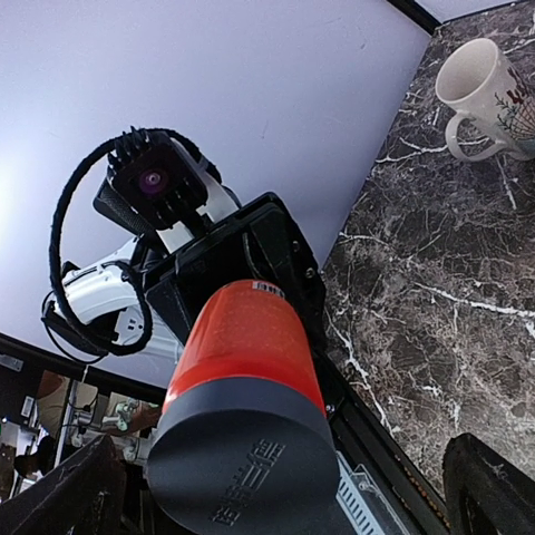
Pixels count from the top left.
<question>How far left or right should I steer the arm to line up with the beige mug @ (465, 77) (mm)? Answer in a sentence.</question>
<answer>Measured sideways from the fingers, the position of the beige mug @ (465, 77) is 211 mm right.</answer>
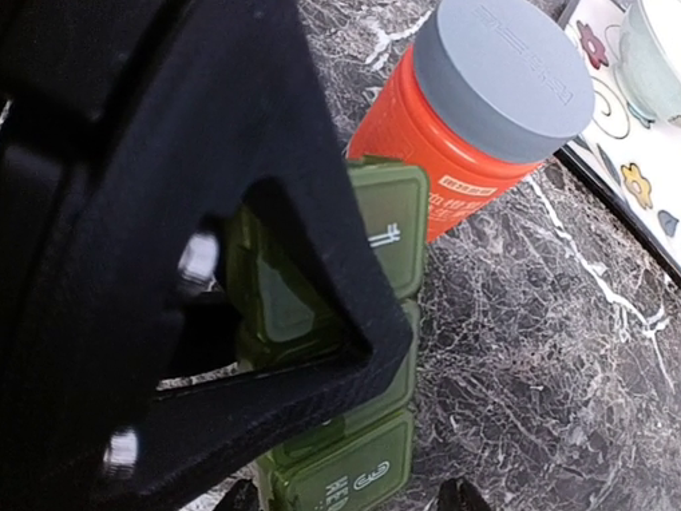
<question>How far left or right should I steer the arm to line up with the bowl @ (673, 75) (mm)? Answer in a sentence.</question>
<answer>Measured sideways from the fingers, the position of the bowl @ (673, 75) is 192 mm right.</answer>
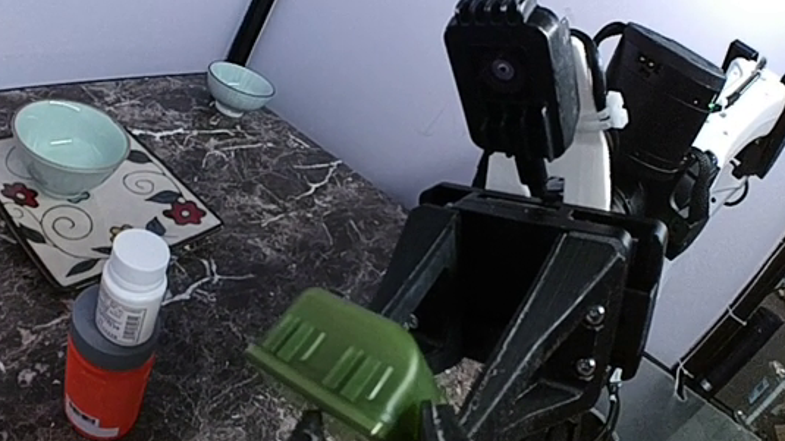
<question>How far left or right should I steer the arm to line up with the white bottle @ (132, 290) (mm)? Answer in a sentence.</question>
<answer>Measured sideways from the fingers, the position of the white bottle @ (132, 290) is 113 mm left.</answer>
